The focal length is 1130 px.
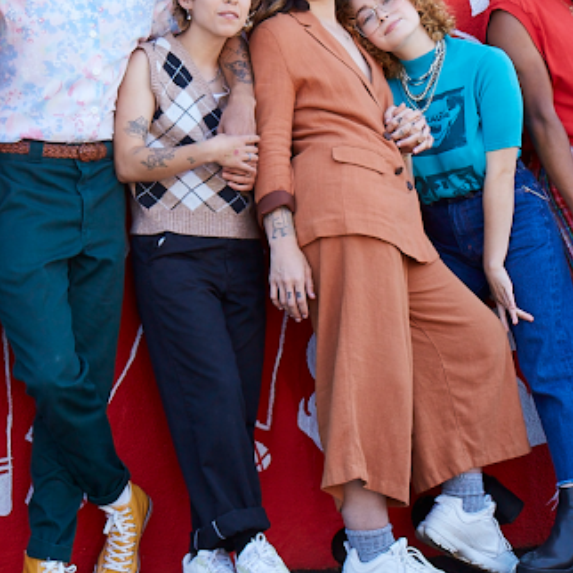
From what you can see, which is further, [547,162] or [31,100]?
[547,162]

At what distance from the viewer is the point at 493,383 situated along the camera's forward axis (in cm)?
376

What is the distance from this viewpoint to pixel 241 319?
367 cm

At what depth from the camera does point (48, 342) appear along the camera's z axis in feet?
10.9

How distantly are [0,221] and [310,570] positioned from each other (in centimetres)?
169

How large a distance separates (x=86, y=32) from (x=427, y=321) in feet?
4.72

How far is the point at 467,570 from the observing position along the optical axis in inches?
156

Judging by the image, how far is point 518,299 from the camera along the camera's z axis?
3900mm

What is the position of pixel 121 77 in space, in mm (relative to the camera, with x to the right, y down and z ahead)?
(-517, -656, 3507)

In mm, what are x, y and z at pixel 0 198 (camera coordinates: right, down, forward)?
(-856, -264, 3355)

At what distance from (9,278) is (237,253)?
73 centimetres

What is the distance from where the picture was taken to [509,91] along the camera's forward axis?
149 inches

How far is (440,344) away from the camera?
3760 millimetres

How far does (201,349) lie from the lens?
3.49m

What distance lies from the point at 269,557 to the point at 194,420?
466 millimetres

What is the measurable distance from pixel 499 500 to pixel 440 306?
73 cm

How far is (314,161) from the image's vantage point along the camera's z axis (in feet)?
11.8

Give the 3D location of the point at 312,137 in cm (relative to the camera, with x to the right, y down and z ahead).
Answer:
(8, -48, 366)

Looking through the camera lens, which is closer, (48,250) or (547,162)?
(48,250)

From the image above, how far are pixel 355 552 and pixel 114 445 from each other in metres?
0.84
